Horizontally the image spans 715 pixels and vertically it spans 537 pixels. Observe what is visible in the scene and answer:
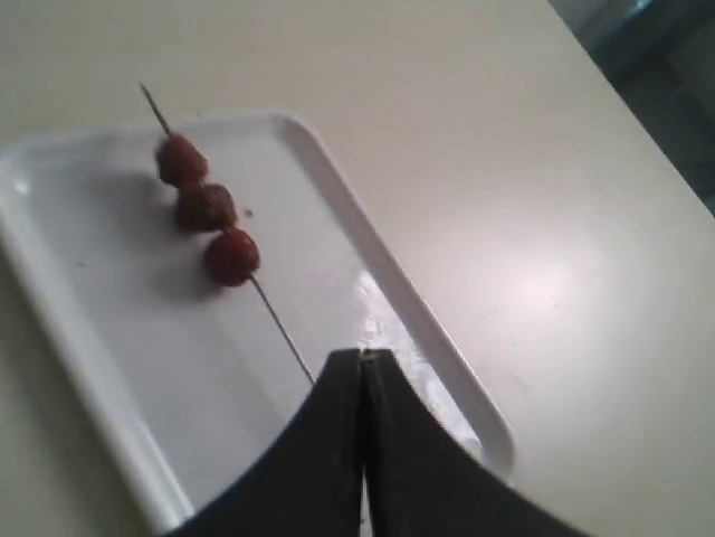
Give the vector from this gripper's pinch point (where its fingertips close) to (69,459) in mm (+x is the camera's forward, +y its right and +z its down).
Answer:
(95, -112, 51)

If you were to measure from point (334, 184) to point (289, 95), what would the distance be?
3.12 inches

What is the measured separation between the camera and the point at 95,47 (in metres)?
0.326

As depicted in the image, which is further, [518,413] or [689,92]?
[689,92]

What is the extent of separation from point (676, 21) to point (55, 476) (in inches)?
99.10

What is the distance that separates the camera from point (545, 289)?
440mm

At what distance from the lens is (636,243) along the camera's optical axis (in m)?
0.566

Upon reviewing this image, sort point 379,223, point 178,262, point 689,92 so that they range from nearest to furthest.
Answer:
point 178,262 → point 379,223 → point 689,92

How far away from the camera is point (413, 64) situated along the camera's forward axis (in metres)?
0.521

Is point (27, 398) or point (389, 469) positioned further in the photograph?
point (27, 398)

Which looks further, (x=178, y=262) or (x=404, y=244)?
(x=404, y=244)

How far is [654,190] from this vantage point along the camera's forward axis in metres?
0.667

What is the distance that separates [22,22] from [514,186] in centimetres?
38.9

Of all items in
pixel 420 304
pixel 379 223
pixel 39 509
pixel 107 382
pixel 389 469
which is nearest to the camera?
pixel 389 469

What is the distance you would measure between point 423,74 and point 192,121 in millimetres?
261

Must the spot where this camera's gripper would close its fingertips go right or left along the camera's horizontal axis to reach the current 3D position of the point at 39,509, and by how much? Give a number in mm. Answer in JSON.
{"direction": "left", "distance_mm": 116}

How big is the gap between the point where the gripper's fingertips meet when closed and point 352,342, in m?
0.194

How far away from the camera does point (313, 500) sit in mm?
65

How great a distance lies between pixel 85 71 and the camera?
12.36 inches

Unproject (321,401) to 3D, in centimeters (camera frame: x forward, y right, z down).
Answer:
(9.2, -0.6, 2.6)

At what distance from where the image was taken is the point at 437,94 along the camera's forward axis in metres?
0.515

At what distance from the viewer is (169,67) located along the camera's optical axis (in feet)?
1.146

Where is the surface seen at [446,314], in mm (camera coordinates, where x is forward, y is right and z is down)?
(365, 60, 47)

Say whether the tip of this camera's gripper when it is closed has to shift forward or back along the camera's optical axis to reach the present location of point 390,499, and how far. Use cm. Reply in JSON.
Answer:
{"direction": "back", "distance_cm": 5.3}

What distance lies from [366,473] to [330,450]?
27 mm

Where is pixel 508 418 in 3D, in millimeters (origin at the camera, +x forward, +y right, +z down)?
(344, 95, 109)

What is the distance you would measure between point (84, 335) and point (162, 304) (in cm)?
3.7
